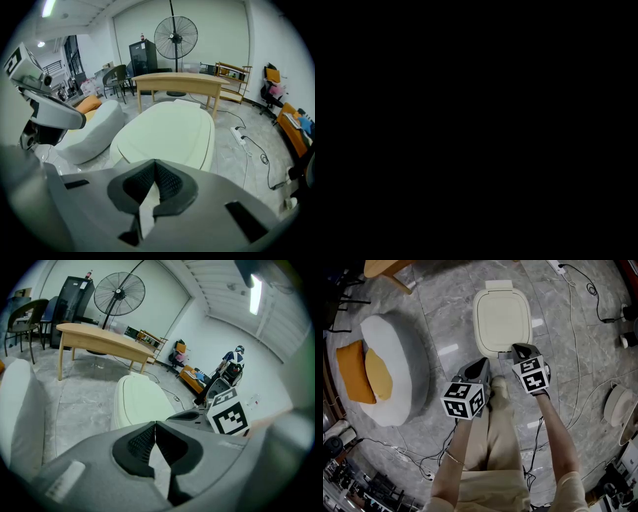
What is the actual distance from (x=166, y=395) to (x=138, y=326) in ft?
6.062

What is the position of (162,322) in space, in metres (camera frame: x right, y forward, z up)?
(0.196, 1.779, 1.816)

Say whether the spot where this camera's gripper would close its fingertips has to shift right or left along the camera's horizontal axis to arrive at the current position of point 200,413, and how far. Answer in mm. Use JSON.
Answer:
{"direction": "right", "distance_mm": 100}

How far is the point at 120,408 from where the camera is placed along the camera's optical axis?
0.184 metres

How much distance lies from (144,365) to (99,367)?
624 mm

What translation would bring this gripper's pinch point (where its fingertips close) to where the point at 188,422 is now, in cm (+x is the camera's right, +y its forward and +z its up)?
(6.5, 3.6, -2.8)

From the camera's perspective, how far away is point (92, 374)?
68.8 centimetres

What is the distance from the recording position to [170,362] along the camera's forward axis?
2.835m

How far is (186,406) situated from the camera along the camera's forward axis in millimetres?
1243

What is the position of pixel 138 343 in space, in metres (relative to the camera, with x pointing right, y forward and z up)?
(-0.226, 0.884, 0.540)

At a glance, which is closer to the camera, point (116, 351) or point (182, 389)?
point (116, 351)

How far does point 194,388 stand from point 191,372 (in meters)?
0.668

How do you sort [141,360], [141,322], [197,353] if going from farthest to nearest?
1. [197,353]
2. [141,322]
3. [141,360]

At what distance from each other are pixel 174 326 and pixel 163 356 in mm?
1050

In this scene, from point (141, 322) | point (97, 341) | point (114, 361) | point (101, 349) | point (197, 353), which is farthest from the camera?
point (197, 353)

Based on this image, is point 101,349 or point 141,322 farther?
point 141,322

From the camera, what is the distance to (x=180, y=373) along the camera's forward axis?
2170 millimetres

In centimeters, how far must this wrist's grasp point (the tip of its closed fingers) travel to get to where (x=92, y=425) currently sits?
53.5

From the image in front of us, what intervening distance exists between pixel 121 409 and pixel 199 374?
8.236ft

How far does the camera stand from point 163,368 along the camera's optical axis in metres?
2.511

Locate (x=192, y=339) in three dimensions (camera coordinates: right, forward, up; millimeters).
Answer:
(1442, 2478, 1777)

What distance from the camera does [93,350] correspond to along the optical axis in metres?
0.452

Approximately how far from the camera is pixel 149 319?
5.213 ft

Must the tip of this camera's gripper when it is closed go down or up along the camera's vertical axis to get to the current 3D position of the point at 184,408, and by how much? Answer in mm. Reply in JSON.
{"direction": "down", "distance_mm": 333}

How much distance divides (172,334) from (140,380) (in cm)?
236.1

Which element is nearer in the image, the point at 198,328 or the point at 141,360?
the point at 141,360

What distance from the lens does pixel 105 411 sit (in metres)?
0.494
